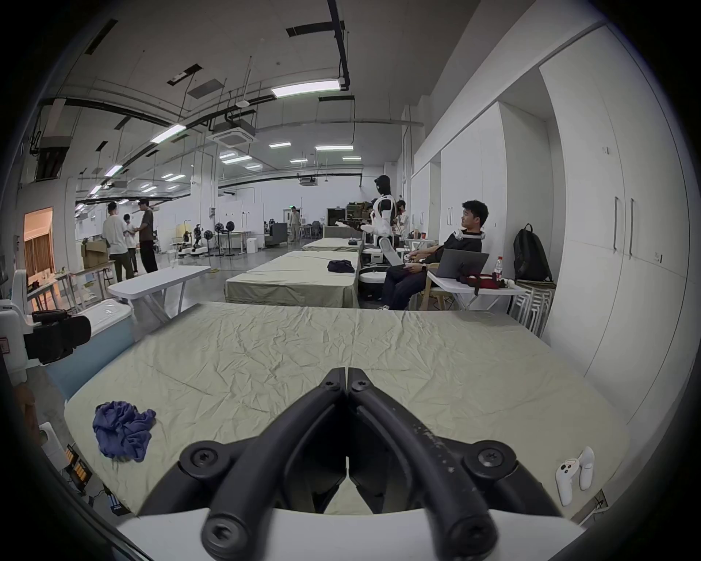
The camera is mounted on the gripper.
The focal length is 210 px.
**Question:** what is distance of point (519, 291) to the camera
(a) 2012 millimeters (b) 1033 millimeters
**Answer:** b

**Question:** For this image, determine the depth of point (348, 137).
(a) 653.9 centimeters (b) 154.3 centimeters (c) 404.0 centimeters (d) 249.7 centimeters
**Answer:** a

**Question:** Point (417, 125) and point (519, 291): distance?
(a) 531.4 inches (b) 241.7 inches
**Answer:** b

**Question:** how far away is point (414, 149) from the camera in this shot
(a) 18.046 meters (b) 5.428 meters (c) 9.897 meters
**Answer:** b

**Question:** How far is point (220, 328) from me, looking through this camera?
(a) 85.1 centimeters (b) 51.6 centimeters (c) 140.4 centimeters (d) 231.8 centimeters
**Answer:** a

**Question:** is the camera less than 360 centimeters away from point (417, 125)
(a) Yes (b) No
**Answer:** b

